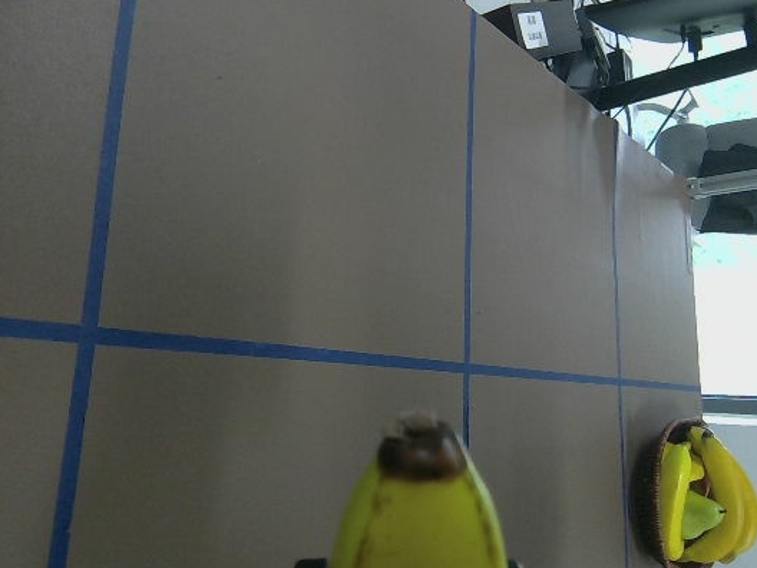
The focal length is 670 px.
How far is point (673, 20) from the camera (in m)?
1.000
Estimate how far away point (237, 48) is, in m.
0.485
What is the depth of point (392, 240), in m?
0.595
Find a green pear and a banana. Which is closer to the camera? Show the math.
Green pear: pixel (703, 512), depth ≈ 93.3 cm
Banana: pixel (420, 517), depth ≈ 11.6 cm
Depths: 11.6 < 93.3
Answer: banana
